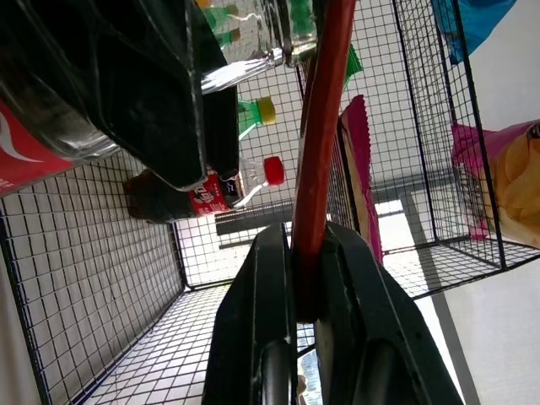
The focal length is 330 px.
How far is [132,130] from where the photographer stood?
0.062m

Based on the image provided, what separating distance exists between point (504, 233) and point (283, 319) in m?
0.325

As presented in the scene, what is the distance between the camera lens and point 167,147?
0.206 feet

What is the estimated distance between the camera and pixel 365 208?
0.227 m

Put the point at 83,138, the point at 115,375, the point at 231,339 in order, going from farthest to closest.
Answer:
the point at 115,375
the point at 83,138
the point at 231,339

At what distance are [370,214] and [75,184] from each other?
0.216m

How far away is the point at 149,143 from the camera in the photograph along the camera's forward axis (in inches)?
2.47

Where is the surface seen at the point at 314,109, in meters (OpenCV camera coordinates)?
(0.010, -0.020, 0.073)

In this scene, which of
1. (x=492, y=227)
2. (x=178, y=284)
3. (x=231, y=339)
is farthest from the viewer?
(x=178, y=284)

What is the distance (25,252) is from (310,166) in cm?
18.7

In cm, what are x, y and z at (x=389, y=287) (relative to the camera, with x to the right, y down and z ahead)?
(2.4, 1.7, 6.6)

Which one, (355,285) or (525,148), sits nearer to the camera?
(355,285)

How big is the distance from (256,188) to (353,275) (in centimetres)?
27.5

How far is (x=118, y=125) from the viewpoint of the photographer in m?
0.062

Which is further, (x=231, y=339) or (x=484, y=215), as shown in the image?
(x=484, y=215)

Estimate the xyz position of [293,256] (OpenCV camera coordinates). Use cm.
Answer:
(0.6, 1.3, 7.8)

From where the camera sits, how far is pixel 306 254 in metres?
0.076

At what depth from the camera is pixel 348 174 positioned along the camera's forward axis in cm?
23.4

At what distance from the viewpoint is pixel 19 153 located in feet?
0.256

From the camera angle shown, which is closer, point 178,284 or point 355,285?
point 355,285

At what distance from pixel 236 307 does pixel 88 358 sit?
0.682ft

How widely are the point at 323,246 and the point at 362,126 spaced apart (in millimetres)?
168

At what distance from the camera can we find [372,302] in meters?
0.062
